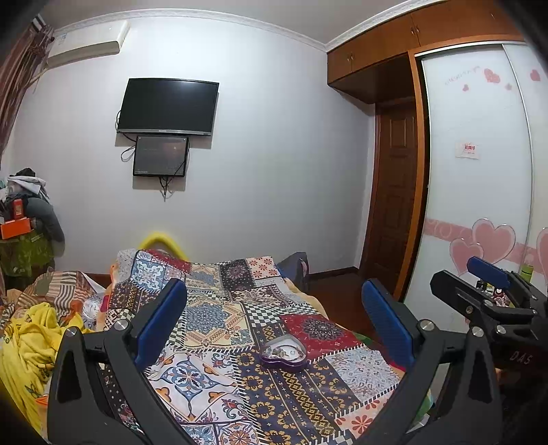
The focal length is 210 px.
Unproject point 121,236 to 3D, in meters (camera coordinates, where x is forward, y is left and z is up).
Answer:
(1.282, 1.156, -0.115)

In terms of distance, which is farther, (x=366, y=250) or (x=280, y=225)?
(x=366, y=250)

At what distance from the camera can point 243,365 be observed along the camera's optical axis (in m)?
0.366

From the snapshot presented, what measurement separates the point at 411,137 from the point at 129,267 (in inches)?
91.51

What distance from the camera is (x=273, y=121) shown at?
1627mm

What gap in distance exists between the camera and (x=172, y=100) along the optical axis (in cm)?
120.0

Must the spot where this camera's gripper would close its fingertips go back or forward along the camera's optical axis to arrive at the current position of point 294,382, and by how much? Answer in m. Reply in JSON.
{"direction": "forward", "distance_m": 0.189}

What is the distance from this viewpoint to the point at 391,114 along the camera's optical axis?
1.787m

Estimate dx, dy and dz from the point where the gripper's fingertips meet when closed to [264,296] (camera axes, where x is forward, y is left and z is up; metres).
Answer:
(0.677, 0.041, -0.271)

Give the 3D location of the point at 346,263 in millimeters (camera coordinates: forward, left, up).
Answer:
(2331, -847, -499)

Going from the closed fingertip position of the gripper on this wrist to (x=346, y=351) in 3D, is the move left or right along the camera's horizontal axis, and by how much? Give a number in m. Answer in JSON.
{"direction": "right", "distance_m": 0.167}

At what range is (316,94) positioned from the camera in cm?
174.2

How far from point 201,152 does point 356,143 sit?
158.2 centimetres

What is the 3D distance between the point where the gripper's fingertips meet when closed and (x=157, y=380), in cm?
34.6

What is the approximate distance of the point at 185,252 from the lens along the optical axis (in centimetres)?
153.0

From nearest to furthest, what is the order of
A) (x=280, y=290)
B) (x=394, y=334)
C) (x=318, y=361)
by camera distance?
1. (x=394, y=334)
2. (x=318, y=361)
3. (x=280, y=290)

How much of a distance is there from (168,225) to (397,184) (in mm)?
2087

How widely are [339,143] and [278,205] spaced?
0.914 metres

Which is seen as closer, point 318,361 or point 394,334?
point 394,334

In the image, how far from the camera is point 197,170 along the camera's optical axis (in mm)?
1459

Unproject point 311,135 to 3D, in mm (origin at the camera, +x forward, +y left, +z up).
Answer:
(1802, -340, 788)

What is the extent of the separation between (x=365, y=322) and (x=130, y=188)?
207.0 cm

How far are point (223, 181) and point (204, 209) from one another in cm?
25.6

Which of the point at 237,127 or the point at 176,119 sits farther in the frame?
the point at 237,127

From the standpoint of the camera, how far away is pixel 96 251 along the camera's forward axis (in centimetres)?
119.1

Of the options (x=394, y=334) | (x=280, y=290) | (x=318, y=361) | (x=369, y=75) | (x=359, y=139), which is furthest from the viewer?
(x=359, y=139)

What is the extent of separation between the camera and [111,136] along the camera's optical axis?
110.6cm
